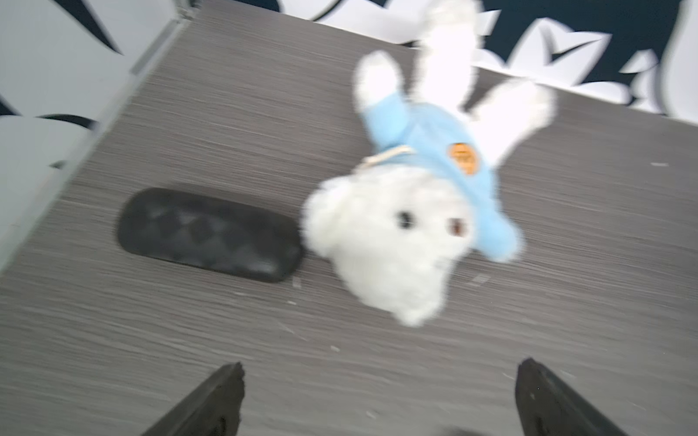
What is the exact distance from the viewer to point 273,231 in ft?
0.90

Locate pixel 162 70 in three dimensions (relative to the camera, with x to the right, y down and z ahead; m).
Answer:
(-0.233, -0.176, 0.393)

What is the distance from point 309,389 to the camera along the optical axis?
252 mm

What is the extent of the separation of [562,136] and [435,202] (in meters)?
0.34

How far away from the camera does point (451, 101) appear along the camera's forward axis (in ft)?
1.00

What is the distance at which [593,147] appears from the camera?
0.40 meters

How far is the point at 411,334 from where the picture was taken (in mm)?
275

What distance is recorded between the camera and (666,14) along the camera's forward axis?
1.210ft

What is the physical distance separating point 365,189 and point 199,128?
244 mm

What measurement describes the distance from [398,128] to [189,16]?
0.39 metres

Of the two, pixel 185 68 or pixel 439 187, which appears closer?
pixel 439 187

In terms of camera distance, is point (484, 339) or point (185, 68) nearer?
point (484, 339)

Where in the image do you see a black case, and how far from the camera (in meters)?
[209, 236], 0.264 meters

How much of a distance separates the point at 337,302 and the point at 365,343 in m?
0.04

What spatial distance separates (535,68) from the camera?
462mm

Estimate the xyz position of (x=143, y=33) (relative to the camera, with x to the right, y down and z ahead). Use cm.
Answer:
(-27.4, -23.3, 42.1)

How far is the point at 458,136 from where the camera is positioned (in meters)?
0.27
